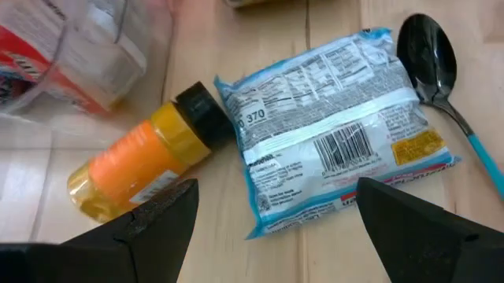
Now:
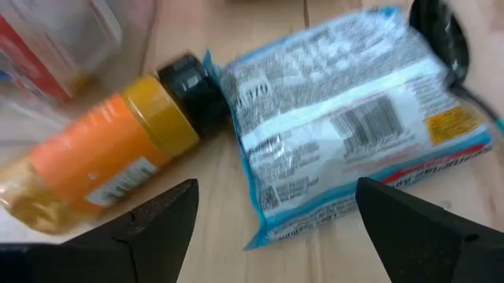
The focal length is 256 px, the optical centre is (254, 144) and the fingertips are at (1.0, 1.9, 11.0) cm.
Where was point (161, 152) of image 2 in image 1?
[180, 163]
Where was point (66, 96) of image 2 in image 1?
[107, 113]
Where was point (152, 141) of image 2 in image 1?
[173, 156]
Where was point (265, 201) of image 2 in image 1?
[261, 204]
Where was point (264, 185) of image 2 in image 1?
[260, 192]
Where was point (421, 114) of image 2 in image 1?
[389, 139]
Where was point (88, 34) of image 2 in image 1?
[121, 71]
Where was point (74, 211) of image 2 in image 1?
[121, 209]
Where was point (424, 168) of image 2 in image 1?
[393, 181]
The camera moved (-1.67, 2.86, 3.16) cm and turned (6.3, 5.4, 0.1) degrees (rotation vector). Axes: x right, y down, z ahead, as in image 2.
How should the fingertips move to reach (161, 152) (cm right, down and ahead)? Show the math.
Same point in image 1: (180, 163)
Lens distortion: small
Without the rotation = (180, 163) rotated by (-6.3, -5.4, -0.1) degrees = (152, 193)
Parallax in y = 193 − 152 = 41 px
Pixels from centre = 193 − 144 = 49 px
Depth = (focal length × move down − pixels from centre × move ahead) / parallax = (256 × 2.86 − 49 × 3.16) / 41 = (732.16 − 154.84) / 41 = 577.32 / 41 = 14.1 cm
Right of the camera = (x − centre x) × depth / focal length = (161 − 254) × 14.1 / 256 = -5.1 cm
Down from the camera = (y − centre y) × depth / focal length = (152 − 144) × 14.1 / 256 = 0.4 cm
Offset = (right, down, depth) − fingertips = (-5.1, 0.4, 14.1) − (1.0, 1.9, 11.0) = (-6.1, -1.5, 3.1) cm
Between the fingers? no
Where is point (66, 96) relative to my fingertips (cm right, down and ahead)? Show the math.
Same point in image 1: (107, 113)
Lens distortion: small
Without the rotation = (107, 113) rotated by (-6.3, -5.4, -0.1) degrees = (74, 141)
Parallax in y = 141 − 96 = 45 px
Pixels from centre = 141 − 144 = -3 px
Depth = (focal length × move down − pixels from centre × move ahead) / parallax = (256 × 2.86 − (-3) × 3.16) / 45 = (732.16 − (-9.48)) / 45 = 741.64 / 45 = 16.5 cm
Right of the camera ≈ -12.3 cm
Down from the camera ≈ -3.1 cm
Offset = (right, down, depth) − fingertips = (-12.3, -3.1, 16.5) − (1.0, 1.9, 11.0) = (-13.3, -5.0, 5.5) cm
Between the fingers? no
